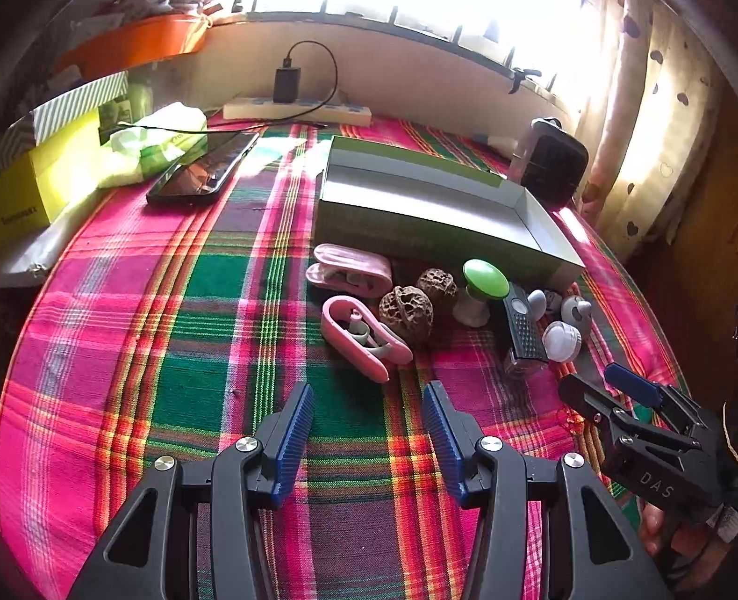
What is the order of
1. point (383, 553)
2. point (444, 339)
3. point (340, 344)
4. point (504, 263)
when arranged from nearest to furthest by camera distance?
point (383, 553) → point (340, 344) → point (444, 339) → point (504, 263)

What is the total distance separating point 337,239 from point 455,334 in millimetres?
97

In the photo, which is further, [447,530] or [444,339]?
[444,339]

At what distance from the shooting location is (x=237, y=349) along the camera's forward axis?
0.435 feet

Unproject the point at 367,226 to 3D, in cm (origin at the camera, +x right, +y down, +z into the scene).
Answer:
(-0.1, -4.7, 18.1)

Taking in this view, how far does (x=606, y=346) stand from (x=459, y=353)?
182 mm

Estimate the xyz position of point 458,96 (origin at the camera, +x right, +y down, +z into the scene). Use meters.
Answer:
(0.194, -0.448, 0.493)

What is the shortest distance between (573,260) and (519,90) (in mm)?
537

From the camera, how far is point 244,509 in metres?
0.05

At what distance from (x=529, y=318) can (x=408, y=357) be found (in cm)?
8.7

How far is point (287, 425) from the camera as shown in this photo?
0.09m

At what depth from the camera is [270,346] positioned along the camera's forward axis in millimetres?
138

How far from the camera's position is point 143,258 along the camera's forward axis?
0.15m

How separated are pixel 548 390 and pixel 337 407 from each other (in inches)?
5.40

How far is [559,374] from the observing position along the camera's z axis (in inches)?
6.59

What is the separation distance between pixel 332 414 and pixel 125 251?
0.19 m

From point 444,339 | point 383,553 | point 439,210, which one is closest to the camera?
point 383,553

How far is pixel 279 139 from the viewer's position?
318mm

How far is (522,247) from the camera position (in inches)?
7.69

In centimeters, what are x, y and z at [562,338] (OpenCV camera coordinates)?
(12.9, 2.4, 15.9)

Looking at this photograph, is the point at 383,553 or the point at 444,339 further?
the point at 444,339

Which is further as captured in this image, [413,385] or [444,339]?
[444,339]

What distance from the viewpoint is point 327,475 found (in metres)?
0.10
